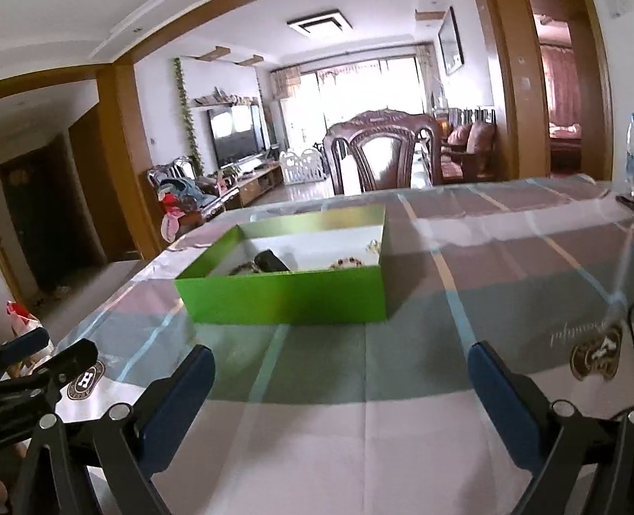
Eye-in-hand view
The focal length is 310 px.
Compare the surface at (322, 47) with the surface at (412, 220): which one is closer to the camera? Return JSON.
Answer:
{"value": "surface at (412, 220)"}
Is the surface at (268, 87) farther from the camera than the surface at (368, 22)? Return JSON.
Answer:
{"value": true}
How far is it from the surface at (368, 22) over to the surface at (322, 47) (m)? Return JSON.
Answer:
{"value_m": 1.40}
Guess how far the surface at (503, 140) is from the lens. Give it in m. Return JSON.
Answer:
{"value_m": 1.94}
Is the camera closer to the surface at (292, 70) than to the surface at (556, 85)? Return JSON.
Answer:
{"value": false}
